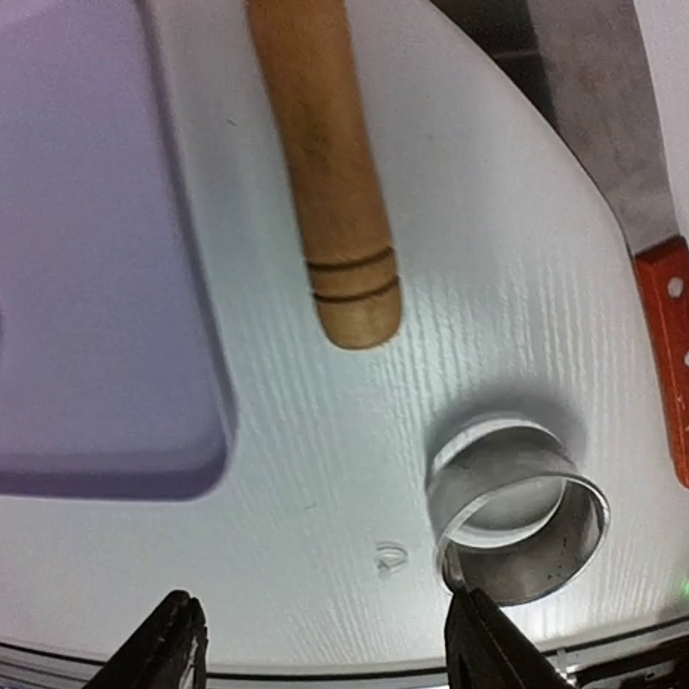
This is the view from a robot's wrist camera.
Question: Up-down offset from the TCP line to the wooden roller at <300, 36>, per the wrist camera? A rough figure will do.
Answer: up by 11 cm

